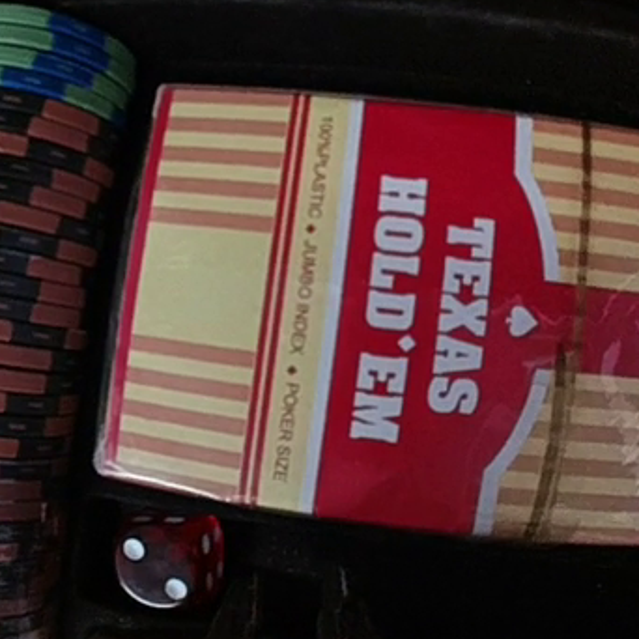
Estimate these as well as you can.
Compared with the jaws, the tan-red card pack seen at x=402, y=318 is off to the right.
